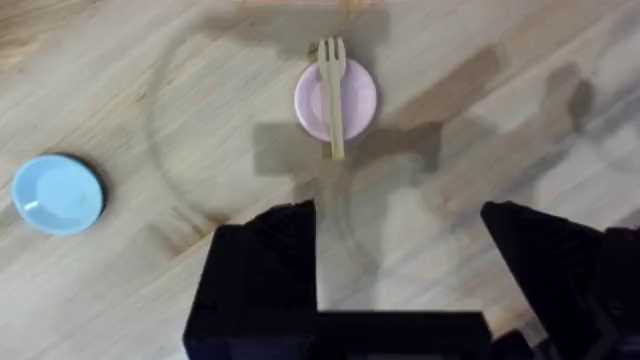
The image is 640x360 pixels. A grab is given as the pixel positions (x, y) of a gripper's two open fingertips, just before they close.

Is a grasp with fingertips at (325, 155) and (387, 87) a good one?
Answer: No

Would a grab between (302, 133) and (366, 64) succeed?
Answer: Yes

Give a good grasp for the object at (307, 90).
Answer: [[293, 76], [375, 119]]

